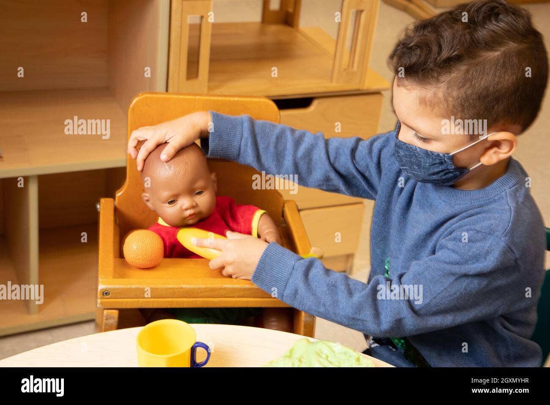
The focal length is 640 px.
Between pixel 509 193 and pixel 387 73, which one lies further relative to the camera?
pixel 387 73

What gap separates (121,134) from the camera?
70.3 inches

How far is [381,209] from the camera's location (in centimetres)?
127

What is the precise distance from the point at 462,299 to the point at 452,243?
9cm

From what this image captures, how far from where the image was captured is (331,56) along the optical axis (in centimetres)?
205

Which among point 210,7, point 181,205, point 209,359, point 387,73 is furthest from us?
point 387,73

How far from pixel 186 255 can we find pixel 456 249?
0.55 m

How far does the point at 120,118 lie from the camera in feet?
6.08

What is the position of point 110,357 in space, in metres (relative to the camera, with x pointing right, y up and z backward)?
(-0.22, -0.21, -0.87)

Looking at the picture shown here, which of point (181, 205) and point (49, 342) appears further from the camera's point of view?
point (49, 342)

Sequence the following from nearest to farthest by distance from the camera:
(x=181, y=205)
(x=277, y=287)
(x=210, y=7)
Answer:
(x=277, y=287) → (x=181, y=205) → (x=210, y=7)

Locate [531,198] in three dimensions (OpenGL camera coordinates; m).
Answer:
(0.43, 0.01, -1.08)

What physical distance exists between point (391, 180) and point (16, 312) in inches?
47.1

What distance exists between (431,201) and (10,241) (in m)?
1.42

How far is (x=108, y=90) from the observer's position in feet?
6.57

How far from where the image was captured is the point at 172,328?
2.78 feet

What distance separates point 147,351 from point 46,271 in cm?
130

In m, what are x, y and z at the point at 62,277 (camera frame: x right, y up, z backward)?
(-0.65, -0.23, -1.97)

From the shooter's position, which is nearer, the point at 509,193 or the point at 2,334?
the point at 509,193

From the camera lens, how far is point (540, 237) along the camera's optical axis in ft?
3.47

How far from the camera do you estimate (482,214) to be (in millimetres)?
1043

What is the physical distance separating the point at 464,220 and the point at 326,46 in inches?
47.2

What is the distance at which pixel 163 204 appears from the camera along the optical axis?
1254mm
